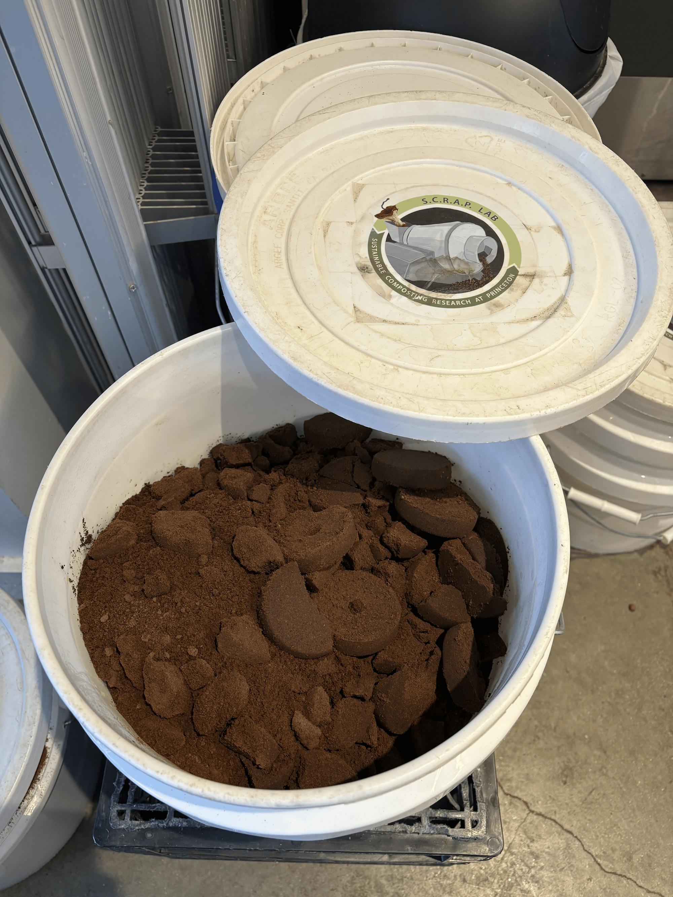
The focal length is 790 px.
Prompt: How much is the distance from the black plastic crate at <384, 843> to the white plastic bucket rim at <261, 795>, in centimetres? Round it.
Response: A straight line from the black plastic crate at <384, 843> to the white plastic bucket rim at <261, 795> would be 16 cm long.

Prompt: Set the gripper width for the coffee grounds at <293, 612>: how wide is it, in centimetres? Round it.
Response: The coffee grounds at <293, 612> is roughly 28 cm across.

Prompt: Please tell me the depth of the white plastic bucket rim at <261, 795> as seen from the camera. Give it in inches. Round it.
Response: From the lens, the white plastic bucket rim at <261, 795> is about 15 in away.

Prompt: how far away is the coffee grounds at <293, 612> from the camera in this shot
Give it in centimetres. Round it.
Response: The camera is separated from the coffee grounds at <293, 612> by 50 cm.

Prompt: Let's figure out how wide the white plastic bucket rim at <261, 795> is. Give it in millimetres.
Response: The white plastic bucket rim at <261, 795> is approximately 271 mm in width.

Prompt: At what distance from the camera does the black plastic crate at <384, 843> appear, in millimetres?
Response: The distance between the lens and the black plastic crate at <384, 843> is 512 mm.

